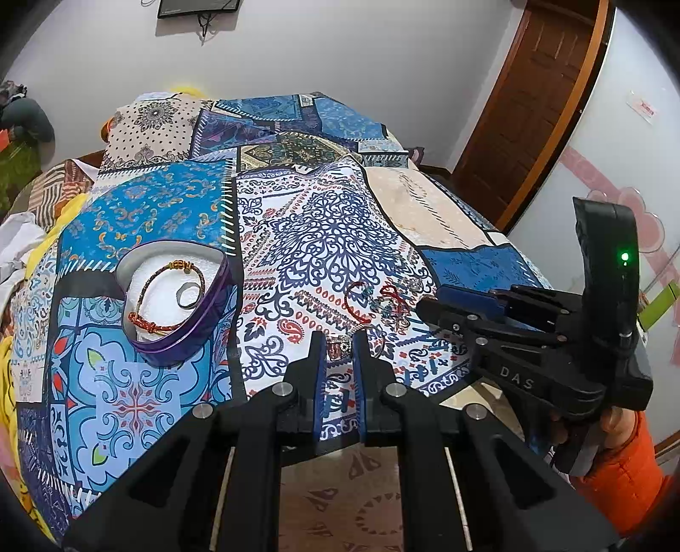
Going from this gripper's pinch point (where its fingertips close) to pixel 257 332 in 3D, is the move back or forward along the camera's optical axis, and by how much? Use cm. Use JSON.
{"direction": "forward", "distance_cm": 2.1}

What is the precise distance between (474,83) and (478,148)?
22.18 inches

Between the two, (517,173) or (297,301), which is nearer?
(297,301)

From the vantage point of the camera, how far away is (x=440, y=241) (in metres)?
0.283

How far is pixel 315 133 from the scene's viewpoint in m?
0.602

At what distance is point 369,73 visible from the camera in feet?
4.048

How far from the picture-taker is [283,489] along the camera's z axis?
8.6 centimetres

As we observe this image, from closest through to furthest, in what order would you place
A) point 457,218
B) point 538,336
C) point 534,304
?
point 538,336
point 534,304
point 457,218

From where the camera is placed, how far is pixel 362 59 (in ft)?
3.747

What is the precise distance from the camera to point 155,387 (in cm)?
13.7

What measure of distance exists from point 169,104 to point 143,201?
38.4 cm

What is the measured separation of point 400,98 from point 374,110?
0.212 meters

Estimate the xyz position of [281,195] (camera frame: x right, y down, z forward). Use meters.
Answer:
(-0.070, -0.092, 0.292)

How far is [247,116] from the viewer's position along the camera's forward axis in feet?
1.887

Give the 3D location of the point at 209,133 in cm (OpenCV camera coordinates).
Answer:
(-30.7, -32.8, 48.8)

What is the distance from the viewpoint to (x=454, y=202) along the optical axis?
0.382 meters

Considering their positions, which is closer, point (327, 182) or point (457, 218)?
point (327, 182)

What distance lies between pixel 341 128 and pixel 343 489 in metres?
0.752

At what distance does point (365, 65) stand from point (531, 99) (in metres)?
1.200

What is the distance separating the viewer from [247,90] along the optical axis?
1.079m

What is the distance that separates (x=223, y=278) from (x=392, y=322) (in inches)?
5.03

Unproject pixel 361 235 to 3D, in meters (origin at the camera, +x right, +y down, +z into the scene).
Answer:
(0.018, -0.034, 0.226)

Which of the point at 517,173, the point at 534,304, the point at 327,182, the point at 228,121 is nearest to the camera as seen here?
the point at 534,304

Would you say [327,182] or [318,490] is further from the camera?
[327,182]

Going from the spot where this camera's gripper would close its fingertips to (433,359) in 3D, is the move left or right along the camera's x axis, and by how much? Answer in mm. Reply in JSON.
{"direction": "right", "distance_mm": 60}

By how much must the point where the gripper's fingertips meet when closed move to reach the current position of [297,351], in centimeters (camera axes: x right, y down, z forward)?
(-2.6, 1.2, 2.1)

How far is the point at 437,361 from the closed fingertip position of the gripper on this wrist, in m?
0.070
